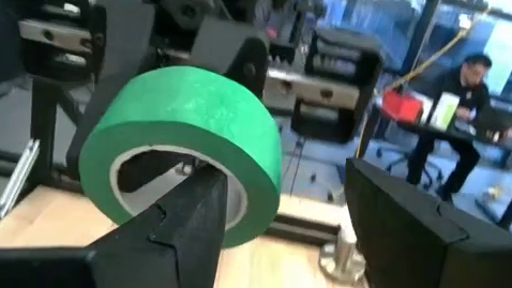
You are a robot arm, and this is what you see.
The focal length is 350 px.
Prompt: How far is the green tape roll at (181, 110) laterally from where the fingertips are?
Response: left: 1.2in

